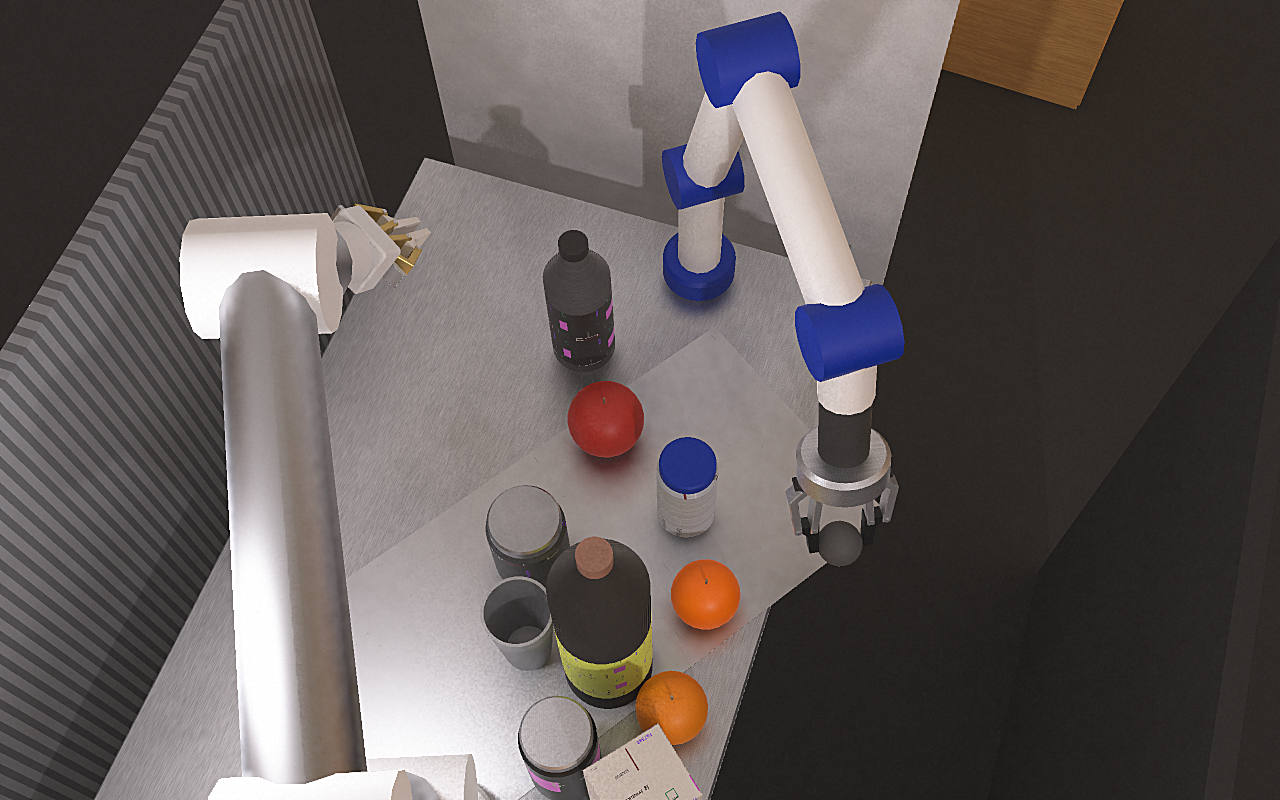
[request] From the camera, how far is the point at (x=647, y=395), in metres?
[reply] 1.47
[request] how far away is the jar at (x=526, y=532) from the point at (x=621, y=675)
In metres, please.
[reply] 0.17
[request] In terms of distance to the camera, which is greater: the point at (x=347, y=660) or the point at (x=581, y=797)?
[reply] point at (x=581, y=797)
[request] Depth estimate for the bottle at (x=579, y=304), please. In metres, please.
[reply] 1.36
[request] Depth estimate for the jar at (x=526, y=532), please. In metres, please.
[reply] 1.29
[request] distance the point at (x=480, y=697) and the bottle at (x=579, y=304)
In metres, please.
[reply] 0.40
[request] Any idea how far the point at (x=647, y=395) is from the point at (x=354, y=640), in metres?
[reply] 0.40
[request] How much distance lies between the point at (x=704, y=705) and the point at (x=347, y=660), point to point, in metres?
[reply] 0.48
